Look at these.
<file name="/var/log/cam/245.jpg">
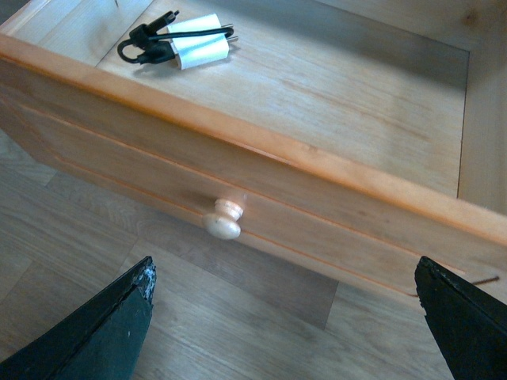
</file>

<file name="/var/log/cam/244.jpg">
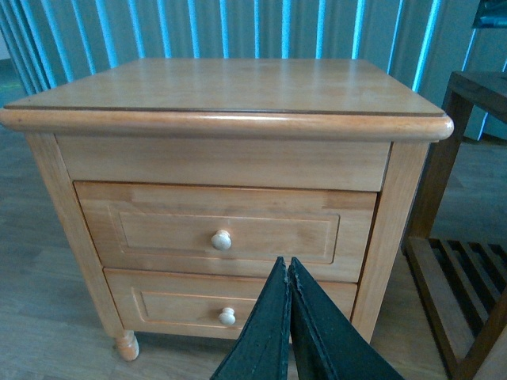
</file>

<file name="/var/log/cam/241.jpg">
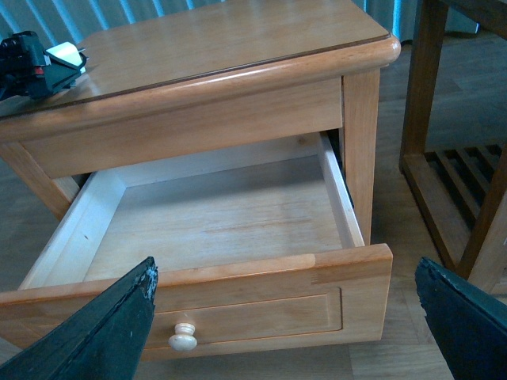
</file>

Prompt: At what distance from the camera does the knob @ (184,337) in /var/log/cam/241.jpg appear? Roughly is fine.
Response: 0.27 m

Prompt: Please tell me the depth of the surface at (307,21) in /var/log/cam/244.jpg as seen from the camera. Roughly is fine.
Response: 1.34 m

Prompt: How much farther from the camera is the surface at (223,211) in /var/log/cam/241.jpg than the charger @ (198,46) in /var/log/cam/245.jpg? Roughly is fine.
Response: 0.17 m

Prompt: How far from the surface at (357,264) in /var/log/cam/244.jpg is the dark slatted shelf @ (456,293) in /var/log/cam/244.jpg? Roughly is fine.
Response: 0.42 m

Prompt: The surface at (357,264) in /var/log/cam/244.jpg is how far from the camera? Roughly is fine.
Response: 0.42 m

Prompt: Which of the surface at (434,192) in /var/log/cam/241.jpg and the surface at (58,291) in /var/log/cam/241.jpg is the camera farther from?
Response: the surface at (434,192) in /var/log/cam/241.jpg

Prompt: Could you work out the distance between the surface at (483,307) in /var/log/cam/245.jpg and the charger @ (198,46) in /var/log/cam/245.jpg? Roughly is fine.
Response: 0.27 m

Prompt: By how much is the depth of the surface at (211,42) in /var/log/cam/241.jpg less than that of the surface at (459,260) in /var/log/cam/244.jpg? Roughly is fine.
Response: 0.38 m

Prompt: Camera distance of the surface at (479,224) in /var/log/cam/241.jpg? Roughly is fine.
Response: 0.46 m

